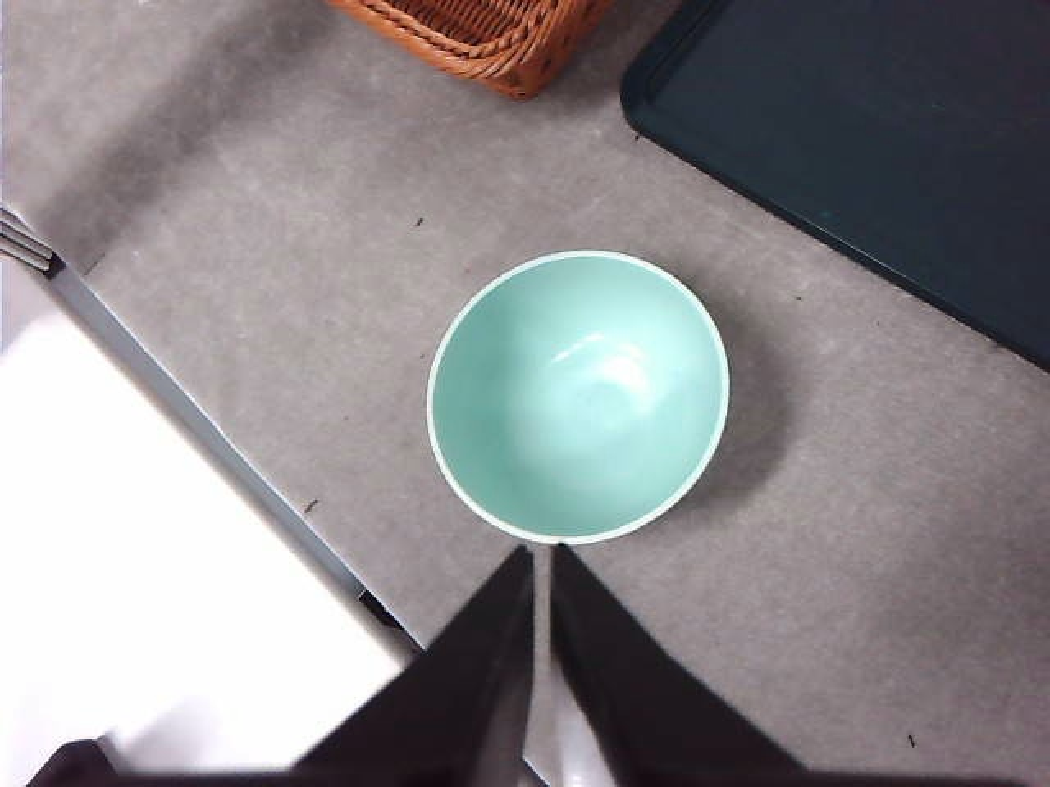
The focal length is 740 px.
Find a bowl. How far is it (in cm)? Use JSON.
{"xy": [578, 389], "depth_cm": 34.4}
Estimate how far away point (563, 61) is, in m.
0.397
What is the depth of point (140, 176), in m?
0.461
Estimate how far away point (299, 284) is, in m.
0.405
